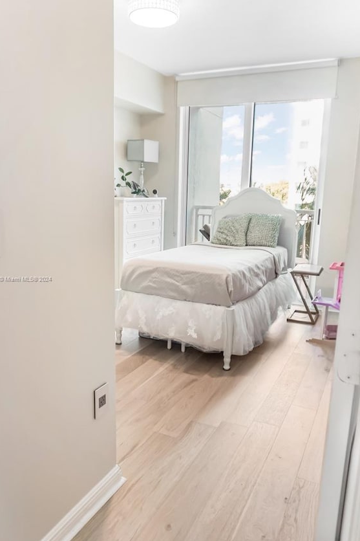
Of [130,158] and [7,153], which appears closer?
[7,153]

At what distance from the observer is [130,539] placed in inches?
60.7

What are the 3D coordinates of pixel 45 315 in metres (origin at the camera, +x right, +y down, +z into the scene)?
(-0.43, 0.14, 1.37)

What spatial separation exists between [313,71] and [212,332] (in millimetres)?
3218

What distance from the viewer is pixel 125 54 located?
4528 mm

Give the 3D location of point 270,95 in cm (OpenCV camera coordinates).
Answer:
(101, -195, 487)

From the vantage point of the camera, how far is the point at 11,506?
129 cm

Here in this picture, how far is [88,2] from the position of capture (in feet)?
4.61

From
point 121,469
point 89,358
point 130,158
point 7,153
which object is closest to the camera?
point 7,153

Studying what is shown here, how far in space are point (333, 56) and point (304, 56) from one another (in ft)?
0.92

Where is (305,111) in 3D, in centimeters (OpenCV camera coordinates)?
(140, -177, 487)

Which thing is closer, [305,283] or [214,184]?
[305,283]

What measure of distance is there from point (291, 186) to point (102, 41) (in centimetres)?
384

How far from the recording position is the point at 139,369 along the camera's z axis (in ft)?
9.90

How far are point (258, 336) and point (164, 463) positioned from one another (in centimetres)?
163

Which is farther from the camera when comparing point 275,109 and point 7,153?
point 275,109

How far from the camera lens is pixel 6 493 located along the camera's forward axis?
1.27 meters

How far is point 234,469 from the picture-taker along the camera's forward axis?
196 cm

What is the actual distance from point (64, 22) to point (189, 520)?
179cm

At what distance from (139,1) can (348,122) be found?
2.54 m

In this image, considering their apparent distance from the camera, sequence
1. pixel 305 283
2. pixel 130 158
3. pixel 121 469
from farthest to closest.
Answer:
pixel 130 158 → pixel 305 283 → pixel 121 469

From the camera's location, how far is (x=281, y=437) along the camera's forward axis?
2.23 m

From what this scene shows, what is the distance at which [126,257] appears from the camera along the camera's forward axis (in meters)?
4.69
